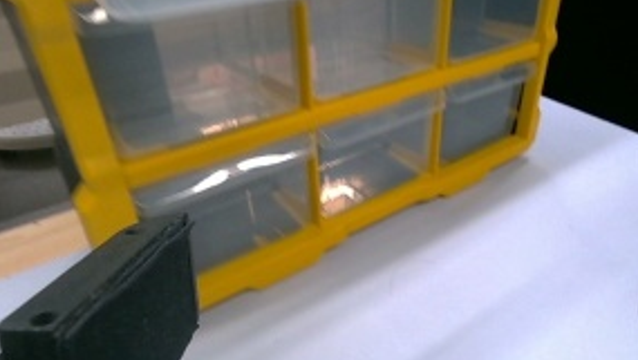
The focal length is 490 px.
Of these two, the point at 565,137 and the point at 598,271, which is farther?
the point at 565,137

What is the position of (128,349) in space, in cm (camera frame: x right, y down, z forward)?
(-2.8, 2.5, 7.4)

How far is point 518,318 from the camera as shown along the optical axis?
311 millimetres

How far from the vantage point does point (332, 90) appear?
32.8 centimetres

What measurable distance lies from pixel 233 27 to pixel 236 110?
0.047 meters

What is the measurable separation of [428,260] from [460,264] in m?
0.024

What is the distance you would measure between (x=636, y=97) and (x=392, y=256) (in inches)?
38.47

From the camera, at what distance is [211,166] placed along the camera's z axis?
29.2 centimetres

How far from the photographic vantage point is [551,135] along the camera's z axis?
51.9 cm

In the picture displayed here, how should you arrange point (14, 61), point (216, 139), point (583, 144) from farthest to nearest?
point (14, 61) → point (583, 144) → point (216, 139)

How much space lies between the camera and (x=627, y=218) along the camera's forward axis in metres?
0.390

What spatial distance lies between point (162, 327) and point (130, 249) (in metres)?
0.014

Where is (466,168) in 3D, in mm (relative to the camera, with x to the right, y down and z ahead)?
(134, -10, 430)

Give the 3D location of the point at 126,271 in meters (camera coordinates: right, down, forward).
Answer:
(-0.029, 0.014, 0.077)

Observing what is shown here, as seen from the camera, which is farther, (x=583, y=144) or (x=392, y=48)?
(x=583, y=144)

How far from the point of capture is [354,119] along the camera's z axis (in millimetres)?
338

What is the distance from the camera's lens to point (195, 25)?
0.261 meters

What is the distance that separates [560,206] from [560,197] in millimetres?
14

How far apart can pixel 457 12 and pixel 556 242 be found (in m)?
0.196

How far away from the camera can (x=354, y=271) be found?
1.180 feet

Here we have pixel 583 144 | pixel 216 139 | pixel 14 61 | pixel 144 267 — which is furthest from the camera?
pixel 14 61

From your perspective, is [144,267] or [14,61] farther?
[14,61]

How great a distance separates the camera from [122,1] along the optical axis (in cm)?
15.3
